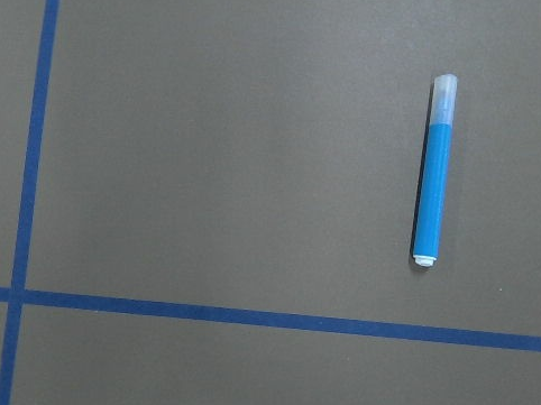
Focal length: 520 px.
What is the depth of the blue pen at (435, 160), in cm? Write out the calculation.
Real span ≈ 13.5 cm
Edge pixels: (424, 266), (445, 74)
Span in the image = √((445 - 424)² + (266 - 74)²) = 193 px
Distance from the camera = focal length × real span / span in the image = 520 × 13.5 / 193 = 36.4 cm
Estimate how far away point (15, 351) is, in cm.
36.0
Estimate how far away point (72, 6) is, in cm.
38.3
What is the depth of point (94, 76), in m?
0.377
